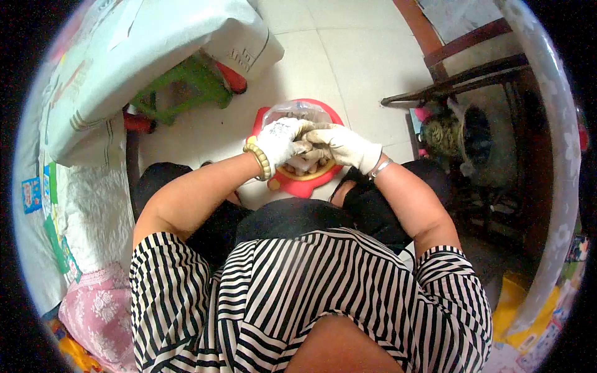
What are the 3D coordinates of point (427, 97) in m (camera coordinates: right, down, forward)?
(0.529, -0.410, 0.619)

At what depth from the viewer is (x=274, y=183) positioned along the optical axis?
62.9cm

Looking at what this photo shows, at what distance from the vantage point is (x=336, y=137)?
0.35 metres

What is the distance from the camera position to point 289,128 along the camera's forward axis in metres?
0.34

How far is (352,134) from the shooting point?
354 mm

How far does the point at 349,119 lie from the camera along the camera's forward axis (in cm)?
71.2

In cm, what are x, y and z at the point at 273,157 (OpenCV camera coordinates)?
(-5.5, -6.2, 33.2)

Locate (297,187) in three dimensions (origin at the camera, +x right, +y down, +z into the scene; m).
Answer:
(-0.023, -0.018, 0.633)

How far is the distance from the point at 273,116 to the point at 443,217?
48.1 cm

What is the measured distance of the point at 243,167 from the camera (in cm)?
30.2

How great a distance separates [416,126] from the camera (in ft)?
2.27

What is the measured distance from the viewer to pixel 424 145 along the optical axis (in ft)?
2.23

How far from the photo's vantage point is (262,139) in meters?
0.34

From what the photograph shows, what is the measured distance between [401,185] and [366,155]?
9.0cm
